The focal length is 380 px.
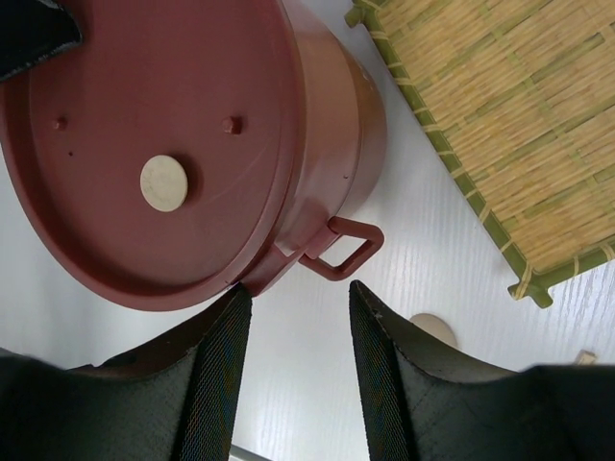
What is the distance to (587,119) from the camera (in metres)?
0.214

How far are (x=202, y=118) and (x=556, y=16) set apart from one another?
0.692 feet

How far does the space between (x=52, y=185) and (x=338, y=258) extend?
193mm

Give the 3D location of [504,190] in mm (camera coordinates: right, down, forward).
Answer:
(123, -27, 234)

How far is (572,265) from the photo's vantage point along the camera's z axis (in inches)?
8.60

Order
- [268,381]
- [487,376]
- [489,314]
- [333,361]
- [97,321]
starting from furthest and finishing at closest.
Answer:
[97,321]
[268,381]
[333,361]
[489,314]
[487,376]

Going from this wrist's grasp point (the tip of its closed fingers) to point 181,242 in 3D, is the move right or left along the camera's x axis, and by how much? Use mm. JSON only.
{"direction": "left", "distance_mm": 46}

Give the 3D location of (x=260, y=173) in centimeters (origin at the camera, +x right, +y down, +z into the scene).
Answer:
(-1.6, -2.0, 12.8)

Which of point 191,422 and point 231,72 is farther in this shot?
point 231,72

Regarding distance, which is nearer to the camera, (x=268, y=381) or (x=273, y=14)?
(x=273, y=14)

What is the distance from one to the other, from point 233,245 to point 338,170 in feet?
0.186

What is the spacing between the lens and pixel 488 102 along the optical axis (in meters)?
0.230

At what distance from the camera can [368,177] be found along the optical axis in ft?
0.775

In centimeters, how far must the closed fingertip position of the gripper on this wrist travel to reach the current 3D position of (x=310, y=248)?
3.5

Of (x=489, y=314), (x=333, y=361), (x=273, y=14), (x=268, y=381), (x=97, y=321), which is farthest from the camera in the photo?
(x=97, y=321)

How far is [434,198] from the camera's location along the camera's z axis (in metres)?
0.258

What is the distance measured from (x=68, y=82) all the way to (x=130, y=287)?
89mm

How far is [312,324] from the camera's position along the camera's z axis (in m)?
0.314

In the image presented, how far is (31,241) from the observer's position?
441 mm

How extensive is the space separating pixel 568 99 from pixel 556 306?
128mm

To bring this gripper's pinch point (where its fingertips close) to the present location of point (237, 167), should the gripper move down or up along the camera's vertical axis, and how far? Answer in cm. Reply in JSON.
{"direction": "up", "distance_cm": 4.3}

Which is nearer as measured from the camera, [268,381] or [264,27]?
[264,27]

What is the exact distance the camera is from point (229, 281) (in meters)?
0.137

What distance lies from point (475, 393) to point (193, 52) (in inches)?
5.23

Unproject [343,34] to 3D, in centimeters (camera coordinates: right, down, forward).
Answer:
(2.5, -13.9, 26.1)

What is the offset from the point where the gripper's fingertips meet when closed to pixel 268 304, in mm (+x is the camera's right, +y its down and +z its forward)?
(-30, 42, 178)

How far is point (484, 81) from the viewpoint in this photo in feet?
0.751
